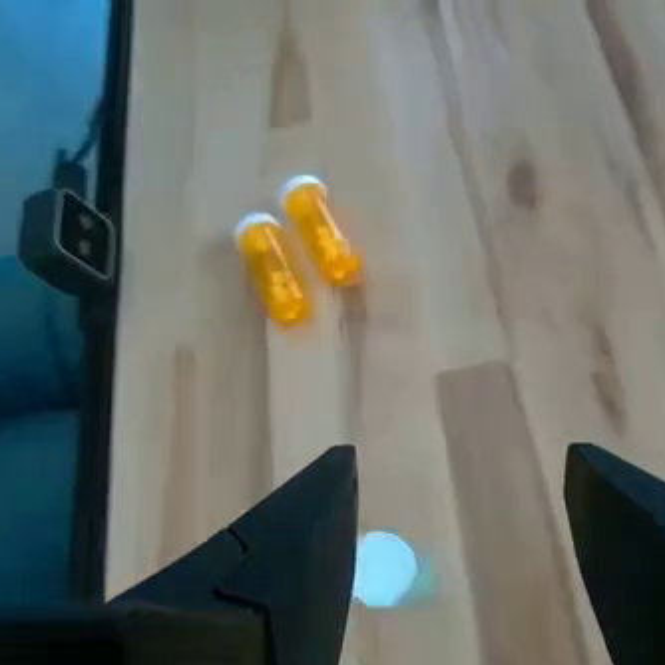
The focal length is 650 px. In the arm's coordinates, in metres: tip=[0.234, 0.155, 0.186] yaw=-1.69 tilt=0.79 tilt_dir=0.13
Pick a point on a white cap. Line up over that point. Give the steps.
White cap: pixel (383, 568)
Where the gripper would land: (539, 570)
Gap right in the picture ≈ -0.071 m
Gap up in the picture ≈ 0.003 m
Picture right, in the arm's axes = (cos(yaw), sin(yaw)) = (cos(-1.69), sin(-1.69)) = (-0.119, -0.993)
Picture up, in the arm's axes = (-sin(yaw), cos(yaw)) = (0.993, -0.119)
Move = gap right × picture right + gap up × picture up = -0.071 × (-0.119, -0.993) + 0.003 × (0.993, -0.119) = (0.011, 0.070) m
New position = tip + move = (0.234, 0.155) + (0.011, 0.070) = (0.245, 0.225) m
Length of the move = √(0.011² + 0.070²) = 0.071 m
Lined up already (within 0.02 m)? 0.071 ≥ 0.02, so no
